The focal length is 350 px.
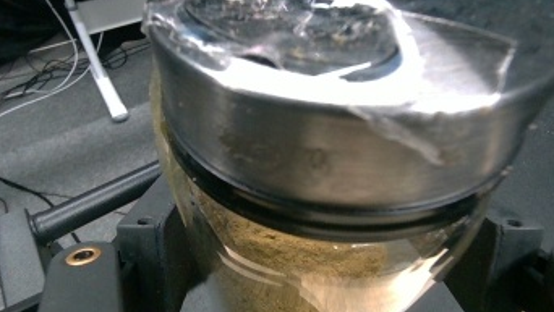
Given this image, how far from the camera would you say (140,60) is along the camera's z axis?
6.641 feet

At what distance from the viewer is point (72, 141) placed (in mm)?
1579

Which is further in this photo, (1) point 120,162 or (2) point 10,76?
(2) point 10,76

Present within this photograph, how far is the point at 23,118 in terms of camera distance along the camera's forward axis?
1696 mm

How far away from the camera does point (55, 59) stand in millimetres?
2015

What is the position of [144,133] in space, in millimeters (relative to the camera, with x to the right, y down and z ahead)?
(-601, -103, 1604)

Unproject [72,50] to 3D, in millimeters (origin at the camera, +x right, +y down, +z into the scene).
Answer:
(-1184, -608, 2033)

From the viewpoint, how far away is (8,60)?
1.878m

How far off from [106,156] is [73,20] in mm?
719

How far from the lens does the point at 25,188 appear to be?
139.5cm

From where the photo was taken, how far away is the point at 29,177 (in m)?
1.438

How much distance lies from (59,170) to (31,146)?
23.8cm

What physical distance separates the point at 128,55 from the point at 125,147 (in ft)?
2.571

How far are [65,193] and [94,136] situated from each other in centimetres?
32.1

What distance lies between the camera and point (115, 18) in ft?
5.868
